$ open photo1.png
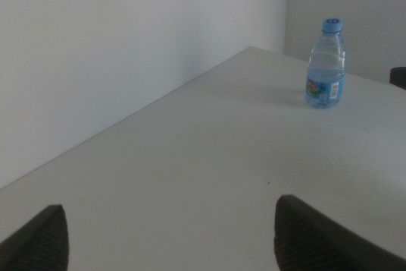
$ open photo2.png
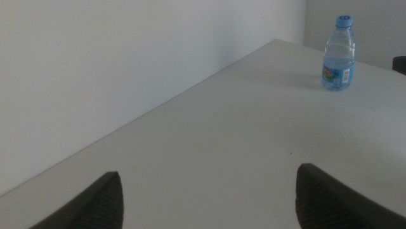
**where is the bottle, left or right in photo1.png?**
right

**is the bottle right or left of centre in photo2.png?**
right

